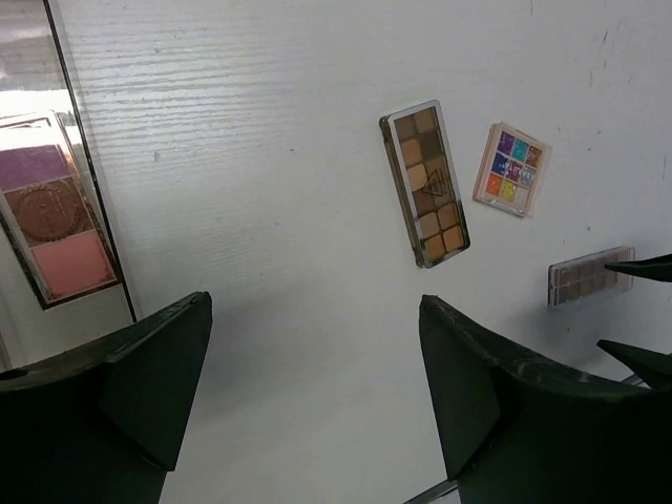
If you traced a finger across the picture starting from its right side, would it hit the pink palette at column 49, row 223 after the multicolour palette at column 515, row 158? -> yes
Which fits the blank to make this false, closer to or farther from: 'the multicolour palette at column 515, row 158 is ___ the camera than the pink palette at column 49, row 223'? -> closer to
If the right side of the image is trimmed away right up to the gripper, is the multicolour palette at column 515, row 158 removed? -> yes
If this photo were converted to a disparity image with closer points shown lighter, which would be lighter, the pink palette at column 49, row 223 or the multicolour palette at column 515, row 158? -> the pink palette
